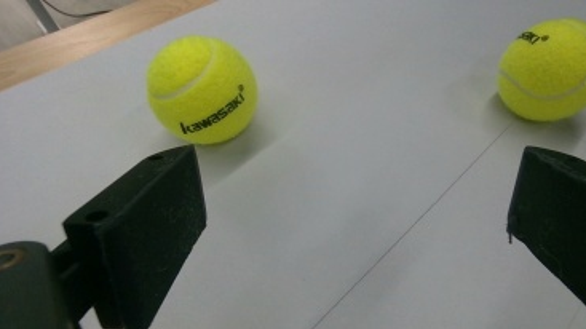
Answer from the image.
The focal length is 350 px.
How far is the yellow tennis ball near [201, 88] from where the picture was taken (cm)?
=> 19.2
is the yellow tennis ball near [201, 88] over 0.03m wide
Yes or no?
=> Yes.
